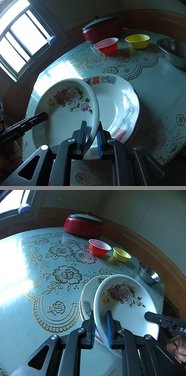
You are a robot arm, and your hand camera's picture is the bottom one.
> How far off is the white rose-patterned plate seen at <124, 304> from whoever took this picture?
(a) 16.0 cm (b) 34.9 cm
a
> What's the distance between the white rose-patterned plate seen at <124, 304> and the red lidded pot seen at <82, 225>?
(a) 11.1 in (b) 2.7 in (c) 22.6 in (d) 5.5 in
c
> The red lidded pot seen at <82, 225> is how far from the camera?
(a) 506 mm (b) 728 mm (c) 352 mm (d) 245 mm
a
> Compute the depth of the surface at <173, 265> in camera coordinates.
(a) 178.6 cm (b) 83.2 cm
b
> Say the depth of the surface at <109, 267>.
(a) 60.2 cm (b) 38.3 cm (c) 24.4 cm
b
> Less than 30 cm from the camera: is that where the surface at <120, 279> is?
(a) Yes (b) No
a
